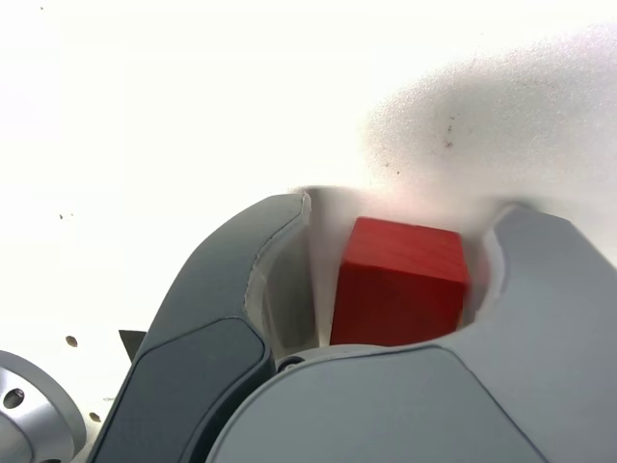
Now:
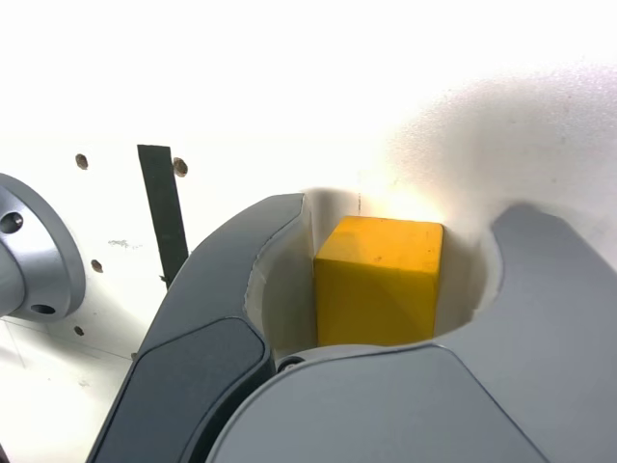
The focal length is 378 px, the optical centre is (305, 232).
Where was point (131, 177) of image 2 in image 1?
[115, 351]
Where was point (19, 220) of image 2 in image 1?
[21, 394]
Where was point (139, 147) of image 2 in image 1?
[119, 330]
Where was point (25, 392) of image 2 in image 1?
out of view
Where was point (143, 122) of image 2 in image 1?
[119, 313]
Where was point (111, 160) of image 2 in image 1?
[96, 339]
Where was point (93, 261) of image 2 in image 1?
[91, 412]
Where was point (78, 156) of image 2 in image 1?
[67, 336]
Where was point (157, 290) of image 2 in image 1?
hidden
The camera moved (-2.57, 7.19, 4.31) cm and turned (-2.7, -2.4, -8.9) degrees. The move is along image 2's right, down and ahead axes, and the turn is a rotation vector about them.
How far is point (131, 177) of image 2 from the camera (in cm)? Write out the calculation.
In image 1: (115, 351)
Lens distortion: small
With the camera's turn undone = (115, 351) rotated by (2.7, 2.4, 8.9) degrees = (122, 301)
Shift in y = 301 − 177 = 124 px
Pixels from centre = 301 − 232 = 69 px
Depth = (focal length × move down − pixels from centre × move ahead) ÷ shift = (378 × 7.19 − 69 × 4.31) ÷ 124 = (2717.82 − 297.39) ÷ 124 = 2420.43 ÷ 124 = 19.5 cm
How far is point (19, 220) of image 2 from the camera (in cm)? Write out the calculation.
In image 1: (21, 394)
Lens distortion: small
With the camera's turn undone = (21, 394) rotated by (2.7, 2.4, 8.9) degrees = (30, 327)
Shift in y = 327 − 220 = 107 px
Pixels from centre = 327 − 232 = 95 px
Depth = (focal length × move down − pixels from centre × move ahead) ÷ shift = (378 × 7.19 − 95 × 4.31) ÷ 107 = (2717.82 − 409.45) ÷ 107 = 2308.37 ÷ 107 = 21.6 cm
